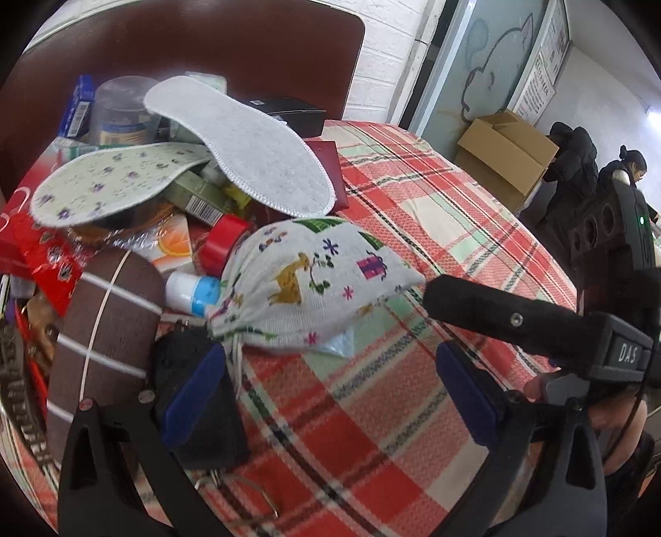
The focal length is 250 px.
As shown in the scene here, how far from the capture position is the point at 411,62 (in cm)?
45.4

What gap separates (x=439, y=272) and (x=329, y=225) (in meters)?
0.137

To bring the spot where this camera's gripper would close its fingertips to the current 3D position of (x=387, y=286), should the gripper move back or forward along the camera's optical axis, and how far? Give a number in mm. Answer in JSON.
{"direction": "forward", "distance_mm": 30}

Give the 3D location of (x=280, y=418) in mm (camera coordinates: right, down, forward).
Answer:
(-30, 89, 130)

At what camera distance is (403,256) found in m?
0.244

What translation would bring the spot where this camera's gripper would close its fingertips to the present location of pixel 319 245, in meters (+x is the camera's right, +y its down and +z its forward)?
(-0.006, -0.049, 0.013)

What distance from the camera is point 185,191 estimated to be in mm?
165

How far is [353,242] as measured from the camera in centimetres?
16.1

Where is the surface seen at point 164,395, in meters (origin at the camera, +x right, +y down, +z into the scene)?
(-0.056, 0.042, 0.063)

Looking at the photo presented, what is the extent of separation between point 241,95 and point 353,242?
1.089ft

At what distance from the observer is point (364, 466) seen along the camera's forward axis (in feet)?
0.388

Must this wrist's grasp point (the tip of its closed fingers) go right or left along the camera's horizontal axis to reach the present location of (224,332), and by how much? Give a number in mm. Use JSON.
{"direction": "left", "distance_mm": 54}

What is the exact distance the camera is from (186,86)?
16.4cm

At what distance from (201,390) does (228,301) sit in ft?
0.176

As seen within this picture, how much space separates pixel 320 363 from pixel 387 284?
67mm

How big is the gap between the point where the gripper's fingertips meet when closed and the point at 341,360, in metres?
0.043

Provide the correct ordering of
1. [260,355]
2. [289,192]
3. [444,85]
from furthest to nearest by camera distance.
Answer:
[444,85]
[289,192]
[260,355]

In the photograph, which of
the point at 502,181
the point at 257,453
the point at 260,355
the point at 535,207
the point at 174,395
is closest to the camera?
the point at 174,395

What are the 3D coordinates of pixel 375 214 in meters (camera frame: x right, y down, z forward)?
(0.049, -0.060, 0.272)

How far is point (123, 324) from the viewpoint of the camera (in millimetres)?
99

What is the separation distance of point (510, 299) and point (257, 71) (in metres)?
0.422

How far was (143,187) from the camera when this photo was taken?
0.124m

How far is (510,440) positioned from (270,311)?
113 mm

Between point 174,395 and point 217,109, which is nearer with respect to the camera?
point 174,395

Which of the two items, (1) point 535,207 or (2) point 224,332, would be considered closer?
(2) point 224,332

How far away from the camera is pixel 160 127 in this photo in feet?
0.669

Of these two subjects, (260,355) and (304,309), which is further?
(260,355)
